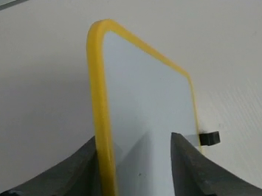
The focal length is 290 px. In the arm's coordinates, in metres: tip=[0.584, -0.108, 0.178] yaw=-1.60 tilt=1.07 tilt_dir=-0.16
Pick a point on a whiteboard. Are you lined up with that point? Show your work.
Whiteboard: at (143, 102)
Where the gripper would land, going straight down: (137, 139)
Offset right in the image ≈ 0.005 m
Offset up in the image ≈ 0.021 m
Image right, in the arm's axes = (cos(yaw), sin(yaw)) = (cos(-1.60), sin(-1.60)) = (-0.029, -1.000)
Image up, in the arm's axes = (-sin(yaw), cos(yaw)) = (1.000, -0.029)
Move = offset right * image right + offset up * image up = 0.005 * (-0.029, -1.000) + 0.021 * (1.000, -0.029) = (0.021, -0.006) m
Target = tip + move = (0.584, -0.108) + (0.021, -0.006) = (0.605, -0.114) m
Distance to move = sqrt(0.021^2 + (-0.006)^2) = 0.022 m
Lined up (within 0.02 m)? 0.022 >= 0.02, so no
